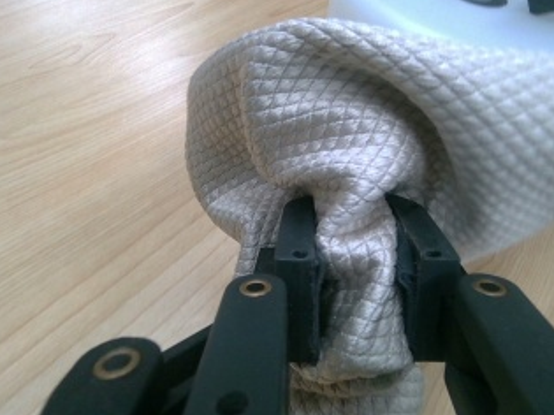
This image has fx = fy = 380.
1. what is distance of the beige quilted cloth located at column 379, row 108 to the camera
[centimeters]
The camera is 8.8 centimeters from the beige quilted cloth located at column 379, row 108.
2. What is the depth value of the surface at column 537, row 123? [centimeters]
Looks like 7.3 centimeters.
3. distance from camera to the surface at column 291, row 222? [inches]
It's roughly 3.6 inches from the lens.
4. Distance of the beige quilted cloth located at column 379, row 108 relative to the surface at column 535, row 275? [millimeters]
I'd say 159 millimeters.
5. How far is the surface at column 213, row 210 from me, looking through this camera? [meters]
It's 0.133 meters away.
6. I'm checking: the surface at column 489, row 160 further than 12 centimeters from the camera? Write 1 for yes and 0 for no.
0
